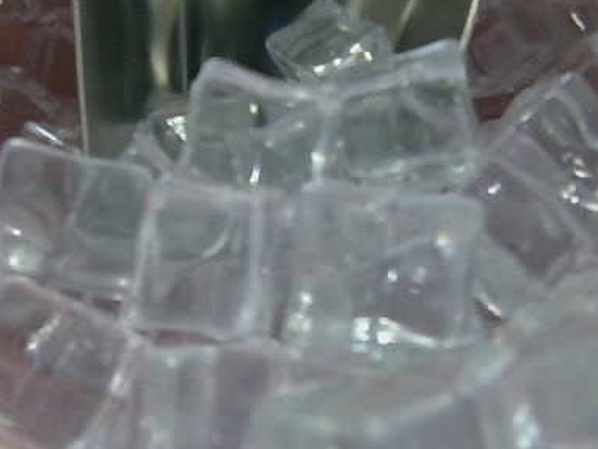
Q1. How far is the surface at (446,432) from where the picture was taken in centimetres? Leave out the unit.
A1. 9.6

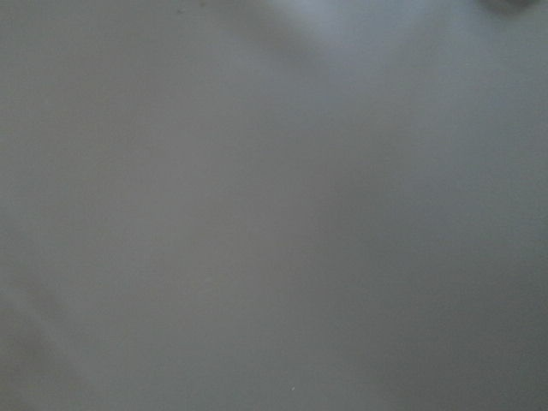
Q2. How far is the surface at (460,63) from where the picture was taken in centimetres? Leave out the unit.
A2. 35.5

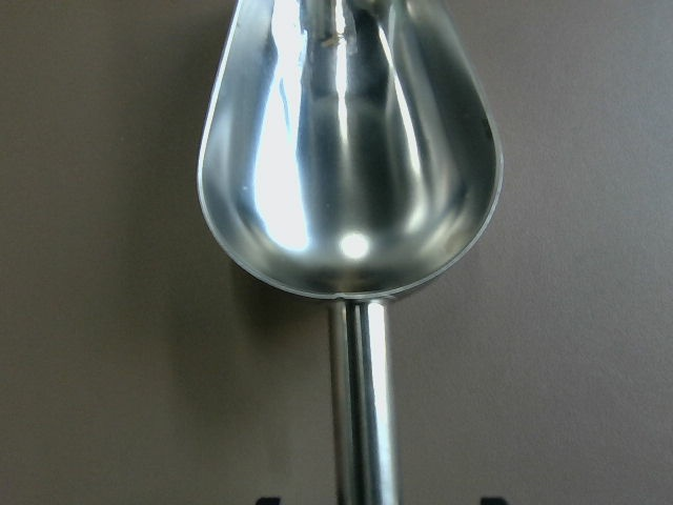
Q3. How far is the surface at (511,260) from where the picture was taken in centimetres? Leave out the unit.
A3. 19.0

